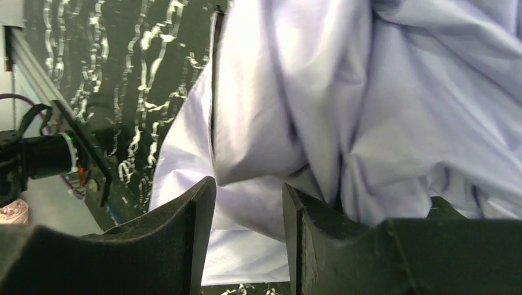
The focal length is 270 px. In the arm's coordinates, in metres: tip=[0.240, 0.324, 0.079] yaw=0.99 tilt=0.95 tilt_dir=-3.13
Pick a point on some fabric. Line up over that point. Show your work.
Fabric: at (363, 109)
Going straight down, the gripper lands at: (247, 181)
Error right in the picture: about 0.054 m
Error up in the picture: about 0.040 m
Picture right, in the arm's axes = (cos(yaw), sin(yaw)) = (cos(0.99), sin(0.99)) = (0.549, 0.836)
Picture up, in the arm's axes = (-sin(yaw), cos(yaw)) = (-0.836, 0.549)
Move = error right * picture right + error up * picture up = 0.054 * (0.549, 0.836) + 0.040 * (-0.836, 0.549) = (-0.004, 0.067) m
Target = tip + move = (0.240, 0.324) + (-0.004, 0.067) = (0.236, 0.391) m
Length of the move = sqrt((-0.004)^2 + 0.067^2) = 0.067 m
Lined up before the move (within 0.02 m)? 0.067 >= 0.02, so no
